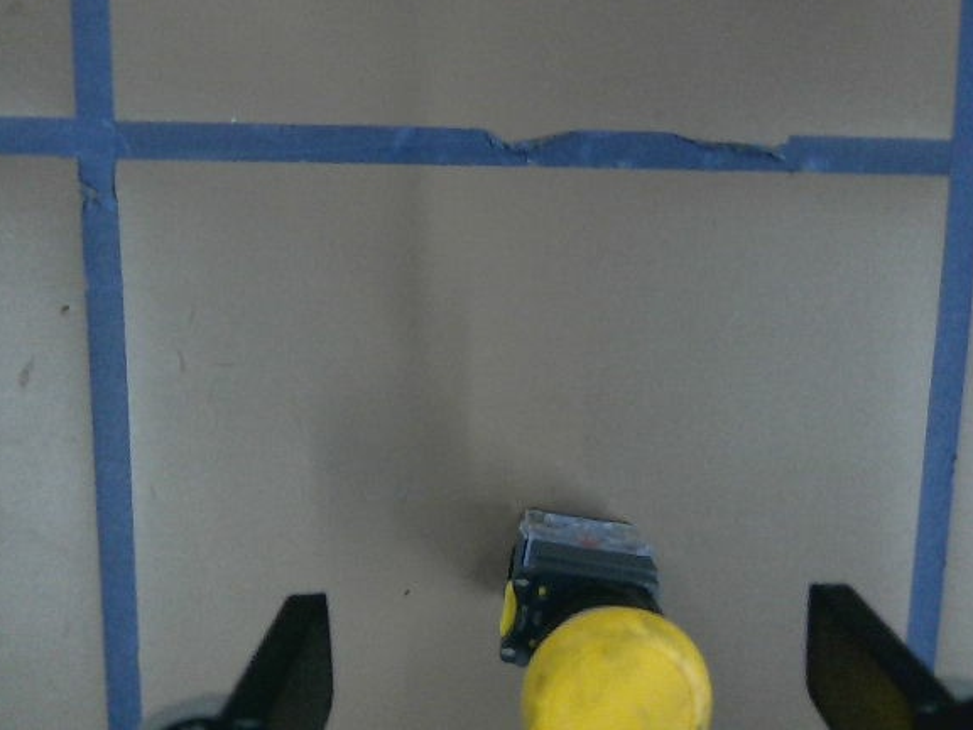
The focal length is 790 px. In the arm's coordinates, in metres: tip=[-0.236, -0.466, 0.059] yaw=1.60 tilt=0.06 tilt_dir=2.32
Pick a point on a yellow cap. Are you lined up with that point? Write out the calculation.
Yellow cap: pixel (615, 670)
Going straight down, the gripper lands at: (541, 524)
Offset right in the picture ≈ 0.011 m
Offset up in the picture ≈ -0.013 m
Picture right, in the arm's axes = (cos(yaw), sin(yaw)) = (cos(1.60), sin(1.60)) = (-0.029, 1.000)
Picture up, in the arm's axes = (-sin(yaw), cos(yaw)) = (-1.000, -0.029)
Move = offset right × picture right + offset up × picture up = 0.011 × (-0.029, 1.000) + (-0.013) × (-1.000, -0.029) = (0.013, 0.011) m
Goal = tip + move = (-0.236, -0.466) + (0.013, 0.011) = (-0.223, -0.455) m
Length of the move = √(0.013² + 0.011²) = 0.017 m
Lined up (within 0.02 m)? 0.017 < 0.02, so yes
